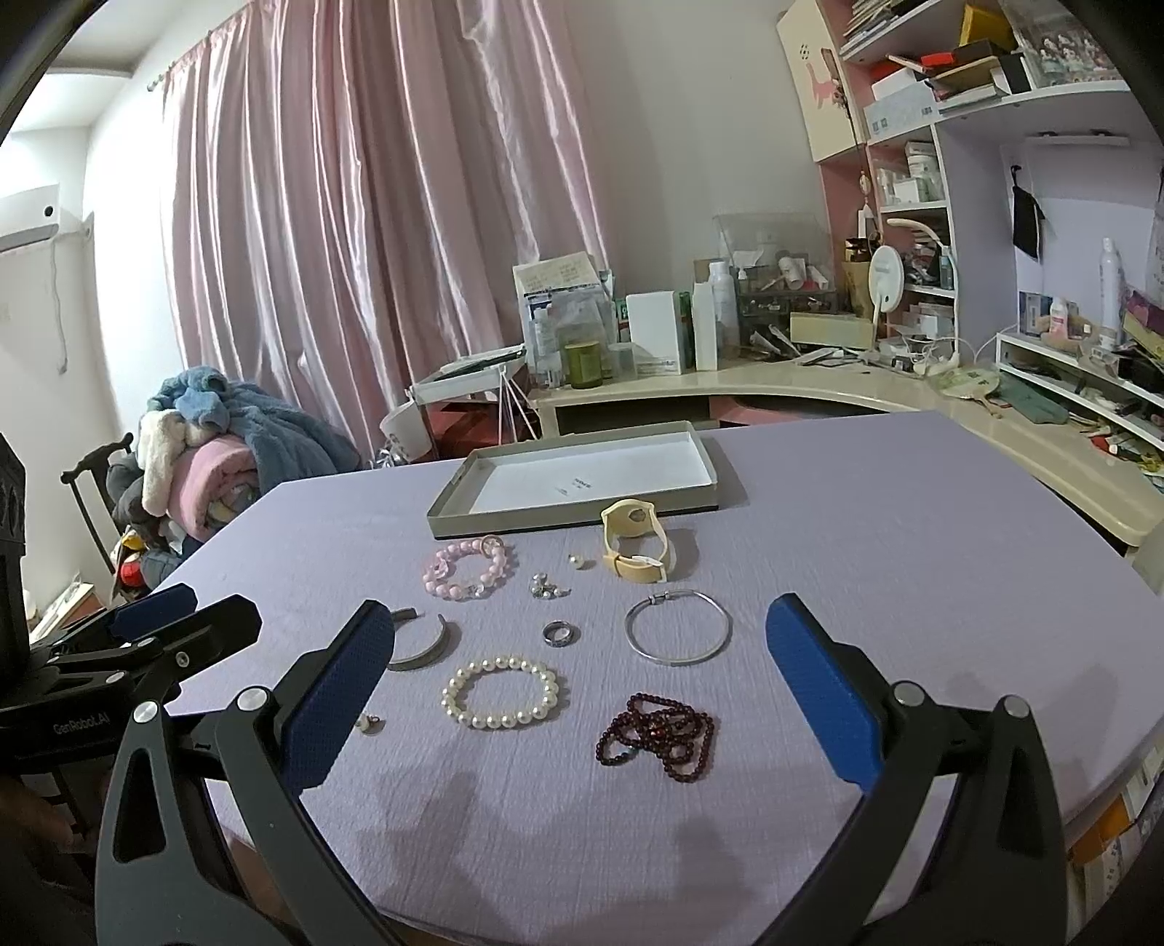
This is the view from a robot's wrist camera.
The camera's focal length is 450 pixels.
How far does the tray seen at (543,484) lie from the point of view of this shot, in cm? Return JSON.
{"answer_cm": 53.6}

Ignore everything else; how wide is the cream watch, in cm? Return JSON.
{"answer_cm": 5.7}

